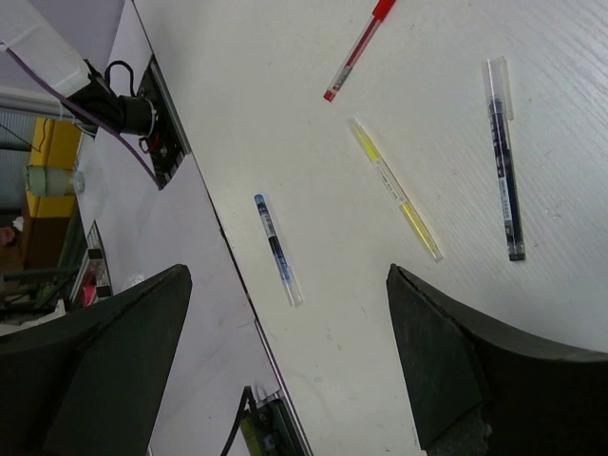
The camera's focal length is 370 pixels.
Please tell me the depth of point (x=70, y=144) as seen from the camera. (in cm) 325.5 centimeters
Please tell me the depth of point (x=485, y=381) as seen from the camera. (in cm) 7.1 centimeters
Please tell me the depth of point (x=399, y=403) as seen from the camera. (in cm) 32.8 centimeters
